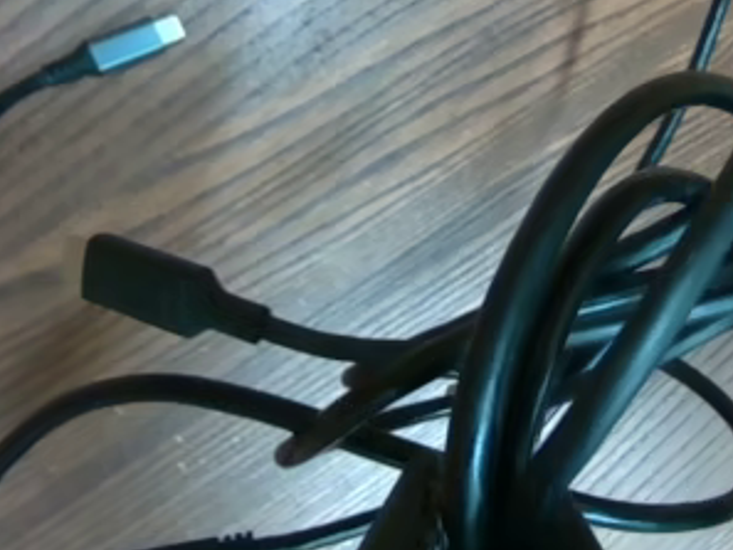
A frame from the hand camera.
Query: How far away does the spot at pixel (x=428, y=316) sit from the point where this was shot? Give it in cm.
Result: 30.8cm or so.
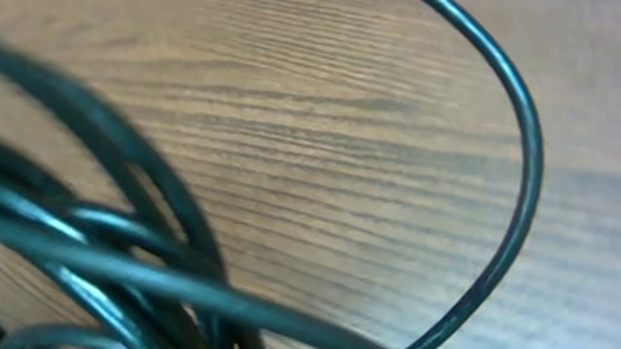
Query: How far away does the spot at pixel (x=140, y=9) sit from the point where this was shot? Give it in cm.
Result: 38.4cm or so.
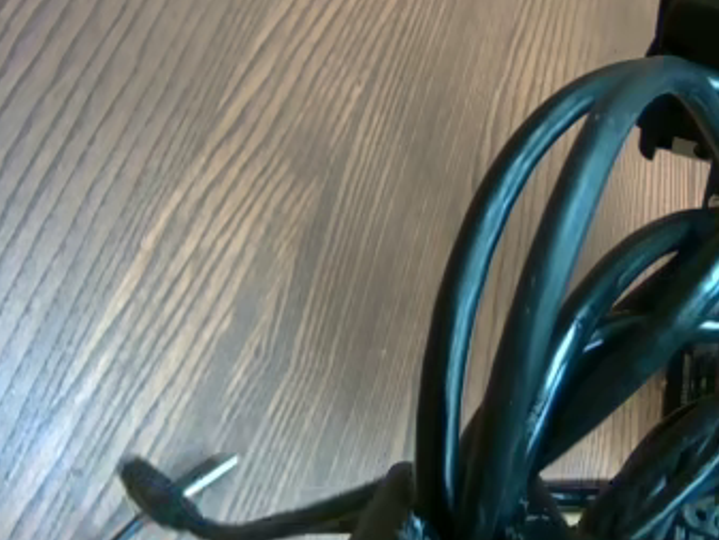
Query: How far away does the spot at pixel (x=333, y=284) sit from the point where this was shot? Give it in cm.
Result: 40.4cm or so.
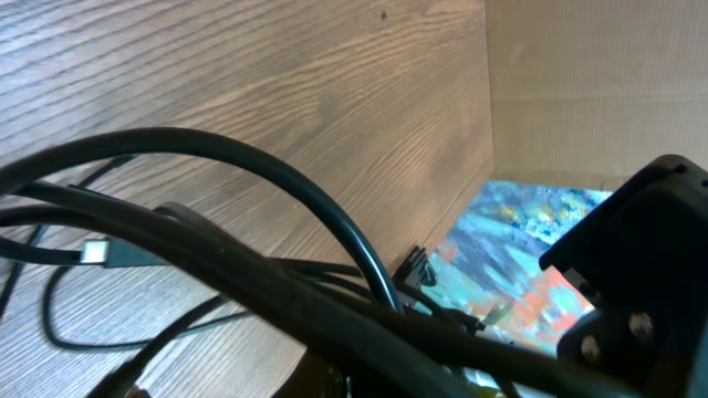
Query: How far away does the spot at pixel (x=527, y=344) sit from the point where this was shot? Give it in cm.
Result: 122.3cm or so.
